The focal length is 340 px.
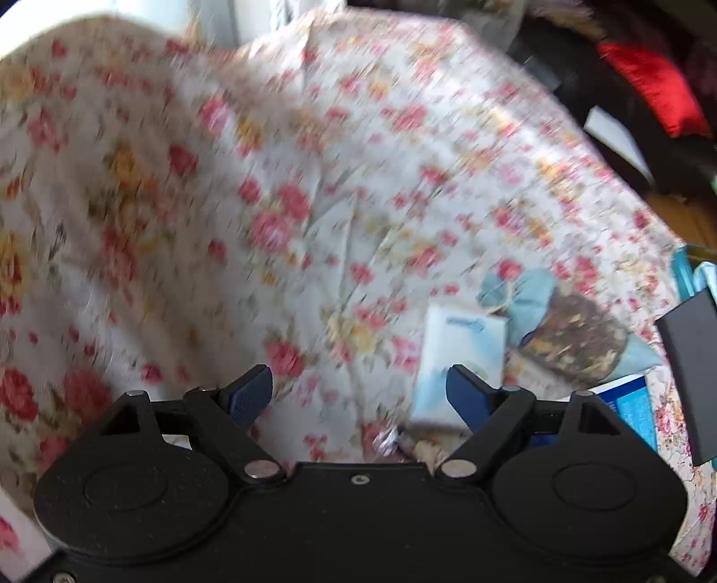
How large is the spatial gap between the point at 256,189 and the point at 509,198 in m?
0.210

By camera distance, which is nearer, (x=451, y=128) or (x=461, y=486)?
(x=461, y=486)

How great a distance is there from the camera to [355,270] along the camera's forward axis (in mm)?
222

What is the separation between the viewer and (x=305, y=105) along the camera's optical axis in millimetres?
291

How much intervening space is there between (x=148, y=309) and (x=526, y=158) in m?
0.343

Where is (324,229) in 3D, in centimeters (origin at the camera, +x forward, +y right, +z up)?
(21.8, -2.4, 4.2)

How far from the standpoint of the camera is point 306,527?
0.044 m

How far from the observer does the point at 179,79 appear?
170 mm

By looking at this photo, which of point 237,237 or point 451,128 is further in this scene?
point 451,128

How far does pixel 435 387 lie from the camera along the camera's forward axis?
17.2 centimetres

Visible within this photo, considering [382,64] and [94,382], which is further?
[382,64]

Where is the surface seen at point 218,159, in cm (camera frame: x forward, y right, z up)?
(18.6, -9.0, 8.4)

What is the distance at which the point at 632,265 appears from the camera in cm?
25.1

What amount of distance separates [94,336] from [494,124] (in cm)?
37.7

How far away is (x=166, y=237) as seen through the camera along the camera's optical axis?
140 mm

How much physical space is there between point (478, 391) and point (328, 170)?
0.193m

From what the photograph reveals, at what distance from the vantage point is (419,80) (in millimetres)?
324
